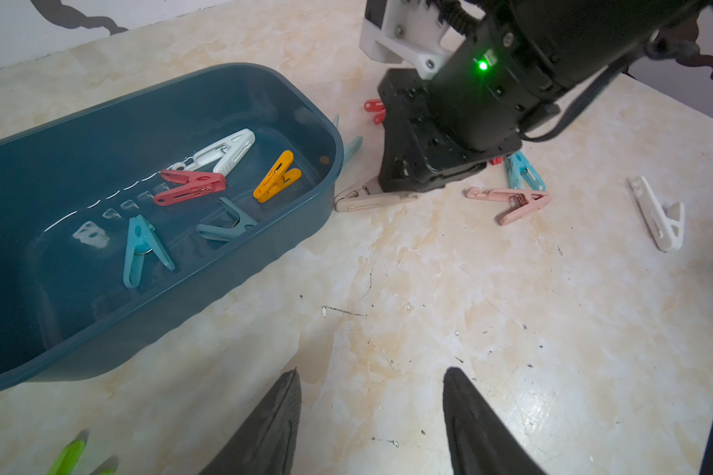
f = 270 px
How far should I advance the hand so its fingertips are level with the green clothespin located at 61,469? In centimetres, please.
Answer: 1.6
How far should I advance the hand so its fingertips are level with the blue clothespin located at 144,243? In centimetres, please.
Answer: 12.3
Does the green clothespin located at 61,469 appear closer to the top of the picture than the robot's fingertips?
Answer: no
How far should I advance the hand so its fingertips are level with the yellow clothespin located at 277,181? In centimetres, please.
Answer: 17.5
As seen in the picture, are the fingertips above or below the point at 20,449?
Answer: above
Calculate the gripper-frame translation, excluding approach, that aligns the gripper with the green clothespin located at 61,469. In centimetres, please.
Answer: left by 16.7 and down by 8.7
